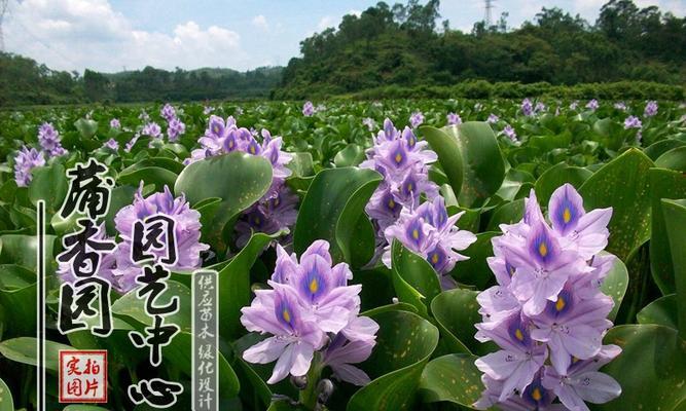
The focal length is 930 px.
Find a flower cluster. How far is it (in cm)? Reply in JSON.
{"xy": [310, 319], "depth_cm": 75.3}
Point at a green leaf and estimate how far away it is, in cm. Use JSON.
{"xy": [622, 199], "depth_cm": 98.0}
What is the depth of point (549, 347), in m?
0.741
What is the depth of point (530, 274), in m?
0.727
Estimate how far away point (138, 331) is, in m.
0.852
